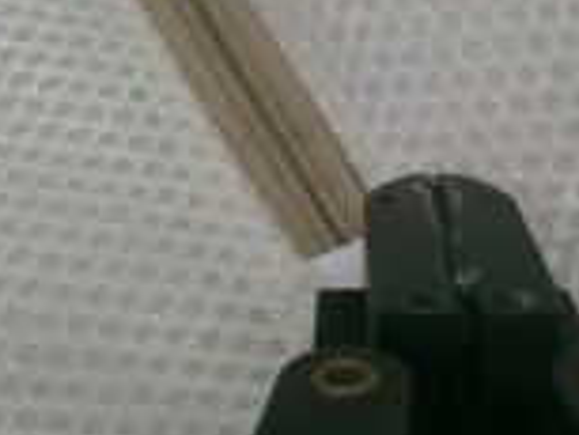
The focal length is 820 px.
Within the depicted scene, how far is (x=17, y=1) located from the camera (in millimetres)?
142

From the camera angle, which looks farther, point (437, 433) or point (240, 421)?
point (240, 421)

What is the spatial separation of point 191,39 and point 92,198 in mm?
34

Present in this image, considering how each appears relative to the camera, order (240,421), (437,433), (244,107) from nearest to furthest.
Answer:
(437,433)
(240,421)
(244,107)

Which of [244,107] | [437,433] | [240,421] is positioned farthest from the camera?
[244,107]

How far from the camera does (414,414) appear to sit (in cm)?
7.6

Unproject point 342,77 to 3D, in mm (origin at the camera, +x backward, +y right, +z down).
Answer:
(-119, 8, -20)

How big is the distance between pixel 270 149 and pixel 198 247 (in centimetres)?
1.8

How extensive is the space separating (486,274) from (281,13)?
67mm

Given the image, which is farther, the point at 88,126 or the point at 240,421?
the point at 88,126

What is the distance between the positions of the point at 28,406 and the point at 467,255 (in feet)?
0.188

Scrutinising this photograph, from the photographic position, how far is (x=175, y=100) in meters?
0.123

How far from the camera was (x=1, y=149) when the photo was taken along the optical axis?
124mm

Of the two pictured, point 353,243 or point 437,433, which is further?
point 353,243

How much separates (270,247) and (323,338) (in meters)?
0.023

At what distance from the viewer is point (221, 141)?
0.385 feet

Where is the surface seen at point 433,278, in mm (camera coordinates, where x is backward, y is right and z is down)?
(-79, 14, 6)

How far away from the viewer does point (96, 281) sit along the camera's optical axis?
0.108 metres

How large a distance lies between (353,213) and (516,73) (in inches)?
1.09

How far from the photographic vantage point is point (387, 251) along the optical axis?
0.085 m

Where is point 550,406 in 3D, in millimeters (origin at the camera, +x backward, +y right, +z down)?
(-67, 22, 16)

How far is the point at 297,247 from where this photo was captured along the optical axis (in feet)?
0.345

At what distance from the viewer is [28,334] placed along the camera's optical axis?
10.7cm
